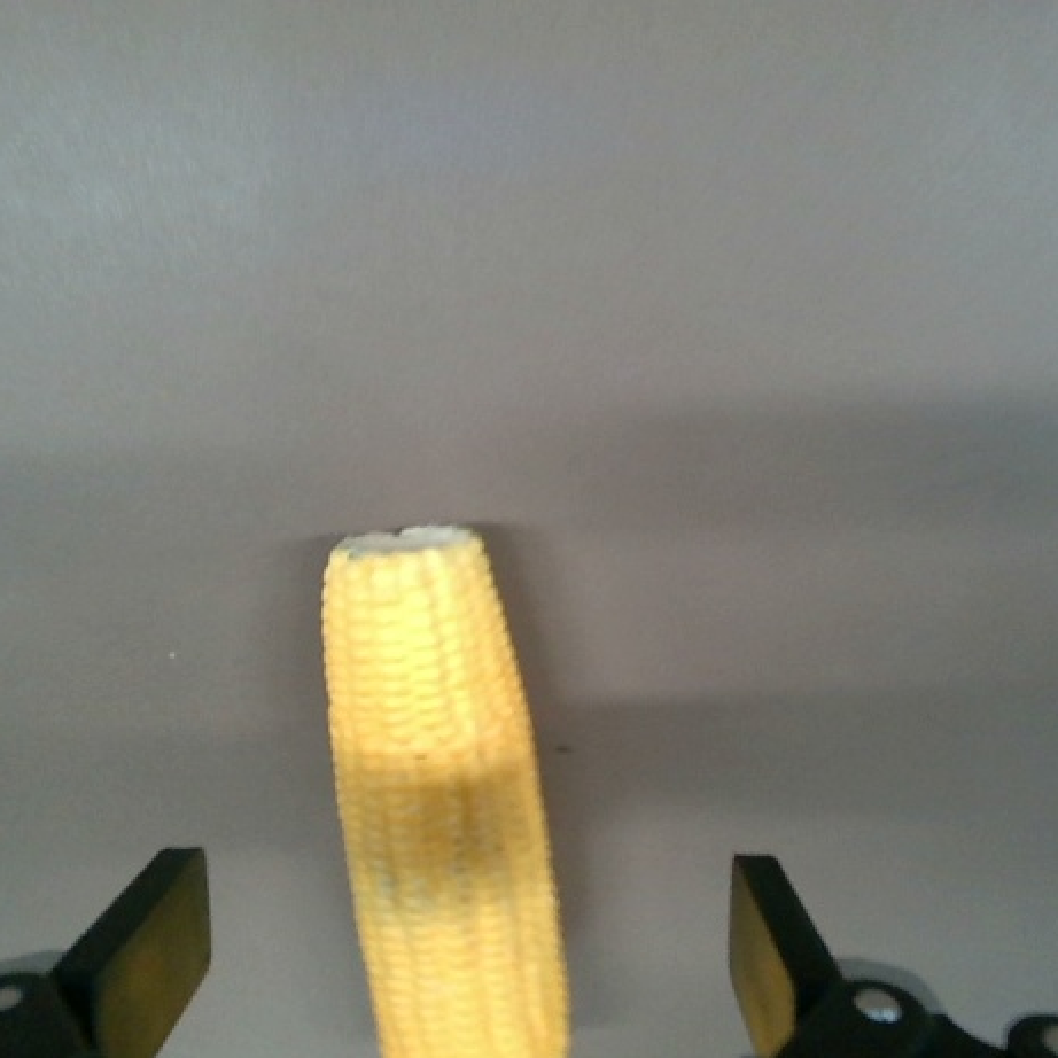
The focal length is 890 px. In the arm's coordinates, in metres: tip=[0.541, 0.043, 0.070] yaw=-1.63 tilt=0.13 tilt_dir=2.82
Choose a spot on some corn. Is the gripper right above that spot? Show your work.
Corn: pixel (437, 802)
Where the gripper would land: (491, 781)
Offset right in the picture ≈ -0.011 m
Offset up in the picture ≈ -0.003 m
Picture right, in the arm's axes = (cos(yaw), sin(yaw)) = (cos(-1.63), sin(-1.63)) = (-0.059, -0.998)
Picture up, in the arm's axes = (-sin(yaw), cos(yaw)) = (0.998, -0.059)
Move = offset right · picture right + offset up · picture up = -0.011 · (-0.059, -0.998) + (-0.003) · (0.998, -0.059) = (-0.002, 0.011) m
New position = tip + move = (0.541, 0.043) + (-0.002, 0.011) = (0.539, 0.054) m
Distance to move = √((-0.002)² + 0.011²) = 0.011 m
Lined up (within 0.02 m)? 0.011 < 0.02, so yes
